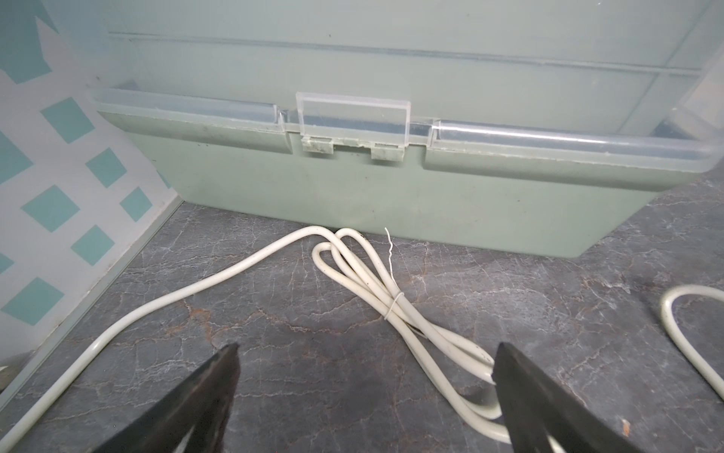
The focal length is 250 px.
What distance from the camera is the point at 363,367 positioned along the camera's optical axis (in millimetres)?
172

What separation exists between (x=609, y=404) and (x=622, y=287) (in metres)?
0.10

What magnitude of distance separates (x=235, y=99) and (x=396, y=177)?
108mm

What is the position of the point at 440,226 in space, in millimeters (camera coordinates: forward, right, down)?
(201, 60, 5)

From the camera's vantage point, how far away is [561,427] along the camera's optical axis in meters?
0.06

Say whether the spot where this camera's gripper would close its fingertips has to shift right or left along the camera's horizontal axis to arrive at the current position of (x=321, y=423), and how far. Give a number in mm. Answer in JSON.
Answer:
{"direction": "left", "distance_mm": 27}

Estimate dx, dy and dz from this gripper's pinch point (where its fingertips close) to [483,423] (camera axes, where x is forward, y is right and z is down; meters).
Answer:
(0.044, 0.065, 0.055)

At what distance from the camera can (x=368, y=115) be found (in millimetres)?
138

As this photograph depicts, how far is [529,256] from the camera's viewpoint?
0.754ft

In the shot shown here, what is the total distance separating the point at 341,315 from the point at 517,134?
0.530 feet

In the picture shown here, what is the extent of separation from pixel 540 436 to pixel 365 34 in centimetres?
16.0

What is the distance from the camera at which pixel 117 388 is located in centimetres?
16.6

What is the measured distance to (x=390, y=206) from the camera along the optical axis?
0.19 metres

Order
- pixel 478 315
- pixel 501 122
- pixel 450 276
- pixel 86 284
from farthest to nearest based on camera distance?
pixel 86 284 > pixel 450 276 > pixel 478 315 > pixel 501 122

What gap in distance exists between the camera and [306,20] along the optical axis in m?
0.12

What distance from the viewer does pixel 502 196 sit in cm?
16.6

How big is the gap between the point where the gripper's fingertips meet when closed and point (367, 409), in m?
0.09

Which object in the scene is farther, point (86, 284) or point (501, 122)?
point (86, 284)

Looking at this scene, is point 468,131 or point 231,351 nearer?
point 231,351

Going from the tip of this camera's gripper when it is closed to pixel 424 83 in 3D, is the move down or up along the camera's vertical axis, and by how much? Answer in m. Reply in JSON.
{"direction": "up", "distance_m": 0.116}

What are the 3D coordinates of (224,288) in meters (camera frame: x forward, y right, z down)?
(0.211, -0.117, 0.054)

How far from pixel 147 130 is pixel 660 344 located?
39.7 cm

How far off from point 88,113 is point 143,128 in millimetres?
108

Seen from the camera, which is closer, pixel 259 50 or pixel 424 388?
pixel 259 50

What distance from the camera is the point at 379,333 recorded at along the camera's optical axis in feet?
0.61

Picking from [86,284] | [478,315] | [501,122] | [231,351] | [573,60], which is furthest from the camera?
[86,284]

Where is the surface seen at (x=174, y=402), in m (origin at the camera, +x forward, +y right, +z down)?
(0.068, -0.051, 0.046)
